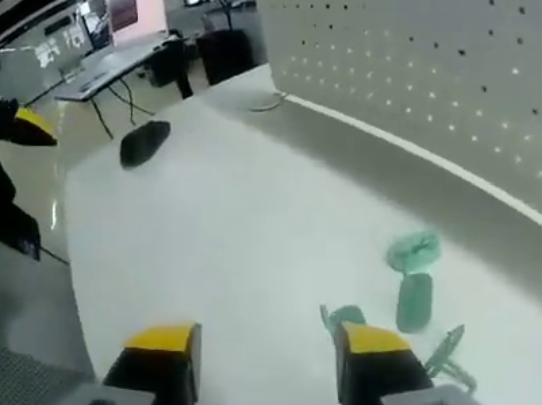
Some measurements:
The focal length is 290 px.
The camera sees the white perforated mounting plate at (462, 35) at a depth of 169 mm.
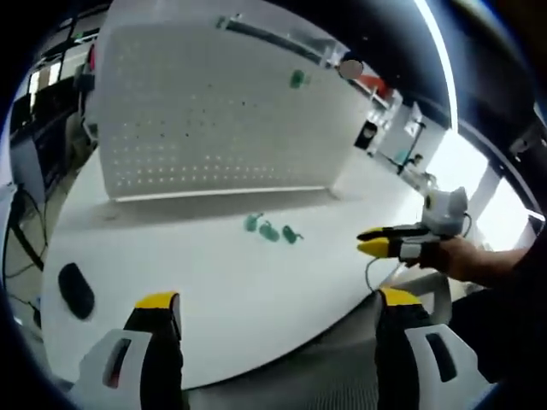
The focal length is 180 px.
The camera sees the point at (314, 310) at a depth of 283 mm.
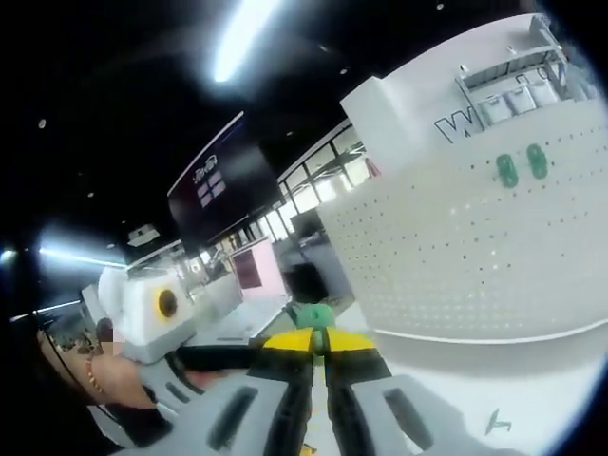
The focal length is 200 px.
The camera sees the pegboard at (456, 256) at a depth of 267 mm.
